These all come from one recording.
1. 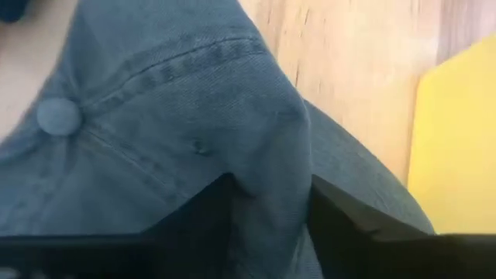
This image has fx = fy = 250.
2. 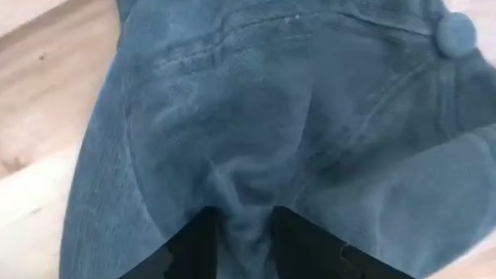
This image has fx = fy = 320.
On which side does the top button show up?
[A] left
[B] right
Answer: [B] right
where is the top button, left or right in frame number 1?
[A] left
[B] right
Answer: [A] left
